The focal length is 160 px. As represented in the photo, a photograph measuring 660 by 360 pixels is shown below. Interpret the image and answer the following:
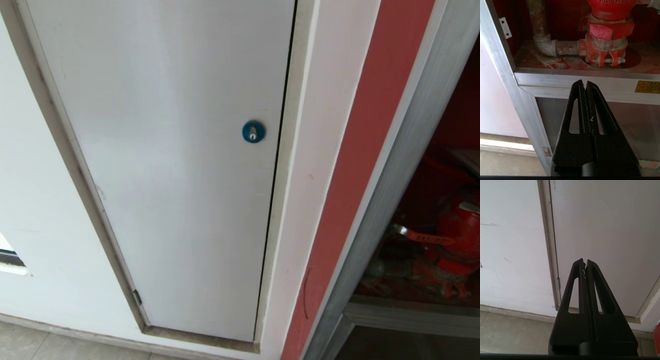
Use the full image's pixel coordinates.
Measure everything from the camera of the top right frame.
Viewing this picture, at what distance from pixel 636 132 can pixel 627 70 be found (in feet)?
0.668

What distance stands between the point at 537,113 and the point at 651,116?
11.34 inches

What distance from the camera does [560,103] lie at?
394 mm

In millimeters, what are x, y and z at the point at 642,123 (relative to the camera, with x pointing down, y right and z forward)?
(84, 183, 408)

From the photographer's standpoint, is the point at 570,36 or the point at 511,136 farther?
the point at 511,136

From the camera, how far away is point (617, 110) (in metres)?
0.383

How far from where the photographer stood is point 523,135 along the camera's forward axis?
41.16 inches

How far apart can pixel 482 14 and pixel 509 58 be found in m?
0.092

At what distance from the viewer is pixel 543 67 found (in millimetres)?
364

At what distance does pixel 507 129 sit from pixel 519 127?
0.105 metres

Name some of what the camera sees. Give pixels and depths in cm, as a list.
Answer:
- valve [608,30]: 29.0 cm

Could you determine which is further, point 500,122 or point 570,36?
point 500,122

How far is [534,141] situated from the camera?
57.1cm

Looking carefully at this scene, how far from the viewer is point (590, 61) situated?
35.6 centimetres

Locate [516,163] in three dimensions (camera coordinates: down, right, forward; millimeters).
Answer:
(519, -379, 1140)

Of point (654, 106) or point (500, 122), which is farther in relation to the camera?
point (500, 122)

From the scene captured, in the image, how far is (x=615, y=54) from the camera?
0.318 meters

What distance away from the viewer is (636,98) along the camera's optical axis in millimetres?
345
